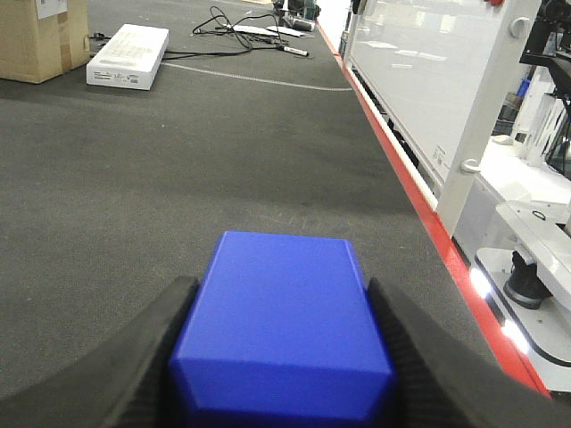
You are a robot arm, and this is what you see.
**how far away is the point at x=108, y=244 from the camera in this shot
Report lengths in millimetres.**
523 millimetres

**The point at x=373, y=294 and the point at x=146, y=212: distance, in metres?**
0.53 metres

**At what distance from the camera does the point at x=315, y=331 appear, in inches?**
4 inches

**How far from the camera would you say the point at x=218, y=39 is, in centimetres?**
175 centimetres

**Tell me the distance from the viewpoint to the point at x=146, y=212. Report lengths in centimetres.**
60 centimetres

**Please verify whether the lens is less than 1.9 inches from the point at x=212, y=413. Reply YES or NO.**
NO

